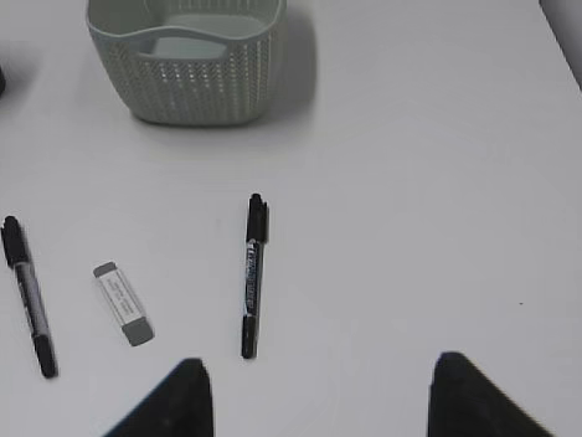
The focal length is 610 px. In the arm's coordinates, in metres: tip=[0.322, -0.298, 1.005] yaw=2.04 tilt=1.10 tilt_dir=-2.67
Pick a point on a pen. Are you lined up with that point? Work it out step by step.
Pen: at (252, 273)
Where the gripper would land, going straight down: below the image
Error right in the image: about -0.043 m
Error up in the image: about 0.200 m
Image right, in the arm's axes = (cos(yaw), sin(yaw)) = (cos(2.04), sin(2.04)) = (-0.452, 0.892)
Image up, in the arm's axes = (-sin(yaw), cos(yaw)) = (-0.892, -0.452)
Move = error right * image right + error up * image up = -0.043 * (-0.452, 0.892) + 0.200 * (-0.892, -0.452) = (-0.159, -0.129) m
Target = tip + move = (0.322, -0.298) + (-0.159, -0.129) = (0.163, -0.427) m
Length of the move = sqrt((-0.159)^2 + (-0.129)^2) = 0.205 m
Lined up (within 0.02 m)? 0.205 >= 0.02, so no
